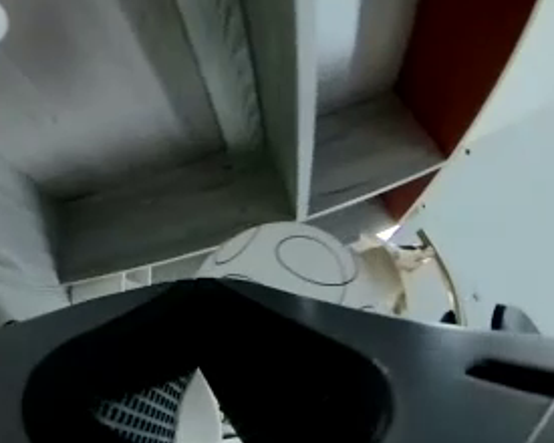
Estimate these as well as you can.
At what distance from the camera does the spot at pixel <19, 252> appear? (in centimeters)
27.3 cm
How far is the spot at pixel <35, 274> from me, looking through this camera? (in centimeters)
29.5 cm
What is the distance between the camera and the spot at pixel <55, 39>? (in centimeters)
17.5 cm
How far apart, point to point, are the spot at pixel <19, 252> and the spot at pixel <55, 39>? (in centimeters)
24.7 cm
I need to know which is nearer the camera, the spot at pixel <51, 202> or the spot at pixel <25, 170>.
the spot at pixel <25, 170>
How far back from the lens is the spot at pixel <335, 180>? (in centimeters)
39.8 cm
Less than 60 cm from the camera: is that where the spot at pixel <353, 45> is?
yes
